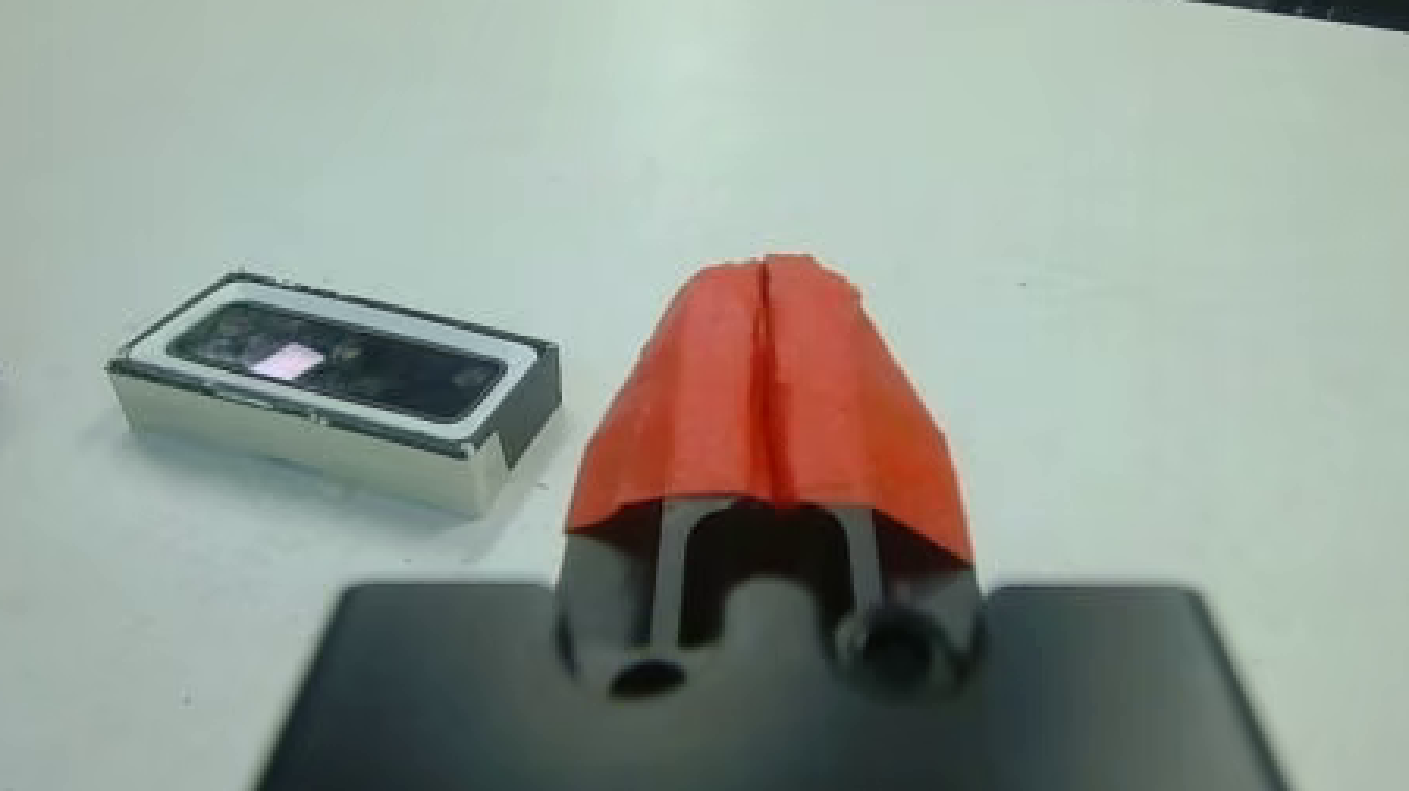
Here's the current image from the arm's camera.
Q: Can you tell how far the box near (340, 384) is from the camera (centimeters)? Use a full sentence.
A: The box near (340, 384) sits 24.1 cm from the camera.
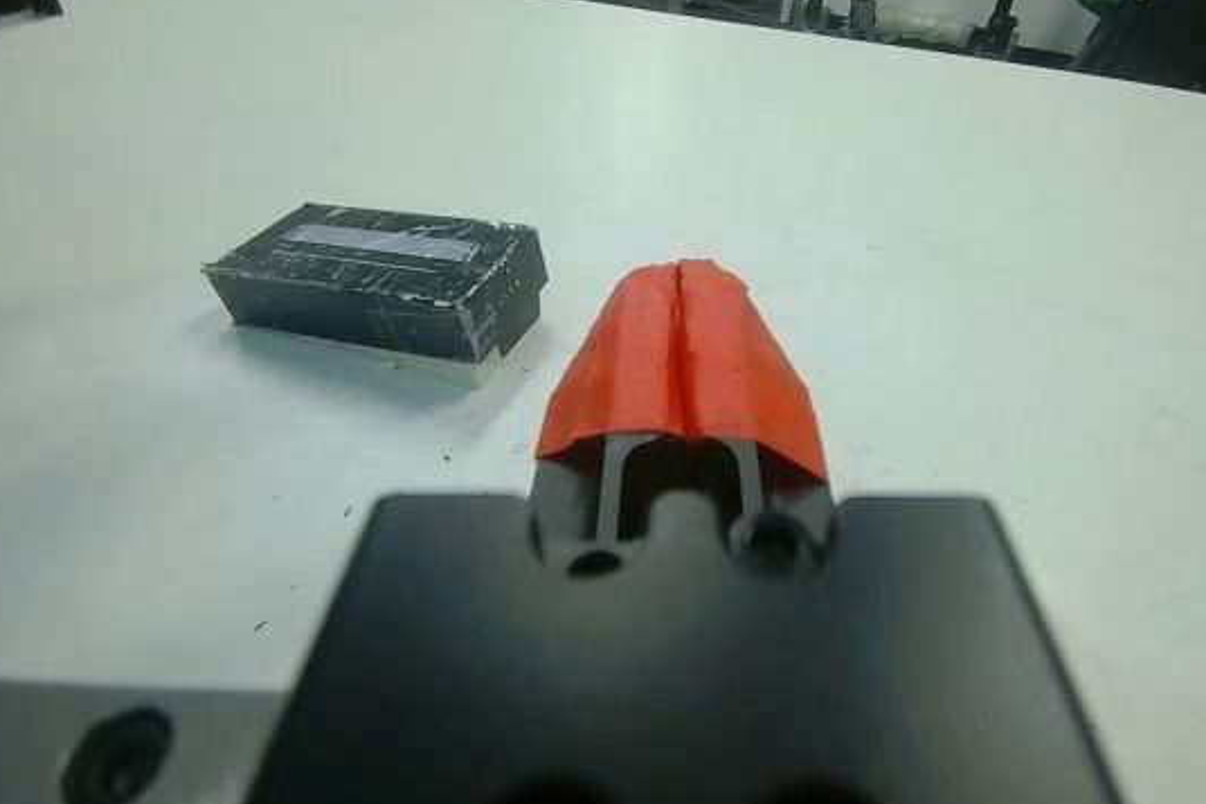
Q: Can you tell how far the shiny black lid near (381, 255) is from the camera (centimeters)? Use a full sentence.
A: The shiny black lid near (381, 255) sits 25.2 cm from the camera.
